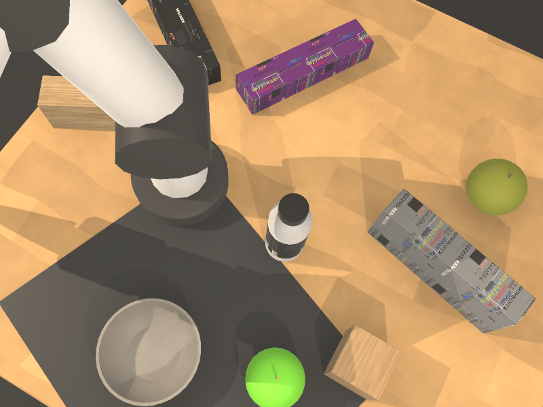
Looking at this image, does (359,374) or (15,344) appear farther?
(15,344)

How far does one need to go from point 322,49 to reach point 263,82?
0.304ft

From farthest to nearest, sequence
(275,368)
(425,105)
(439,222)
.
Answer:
(425,105), (439,222), (275,368)

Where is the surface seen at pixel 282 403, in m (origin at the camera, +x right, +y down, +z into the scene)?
(0.010, 0.199, 0.520)

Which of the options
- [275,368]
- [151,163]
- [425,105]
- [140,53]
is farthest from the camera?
[425,105]

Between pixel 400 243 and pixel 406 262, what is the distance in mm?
38

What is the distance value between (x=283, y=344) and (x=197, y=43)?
15.39 inches

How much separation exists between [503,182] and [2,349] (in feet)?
1.939

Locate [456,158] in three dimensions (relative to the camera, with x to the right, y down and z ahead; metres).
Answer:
(0.240, -0.059, 0.679)

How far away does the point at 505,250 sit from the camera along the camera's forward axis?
2.097ft

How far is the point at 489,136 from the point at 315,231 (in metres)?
0.271

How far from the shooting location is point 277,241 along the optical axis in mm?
552

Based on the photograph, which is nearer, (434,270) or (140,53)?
(140,53)

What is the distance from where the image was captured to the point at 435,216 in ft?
1.844

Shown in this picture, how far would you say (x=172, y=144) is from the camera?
1.460 feet

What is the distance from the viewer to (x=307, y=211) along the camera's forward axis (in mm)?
508

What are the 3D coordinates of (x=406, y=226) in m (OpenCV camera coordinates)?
(0.144, 0.025, 0.556)

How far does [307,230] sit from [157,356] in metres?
0.216

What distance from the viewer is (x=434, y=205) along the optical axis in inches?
25.78

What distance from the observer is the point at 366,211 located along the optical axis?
64.8cm

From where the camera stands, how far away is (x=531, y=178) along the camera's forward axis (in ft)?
2.214

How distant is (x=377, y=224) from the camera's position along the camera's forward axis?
601mm
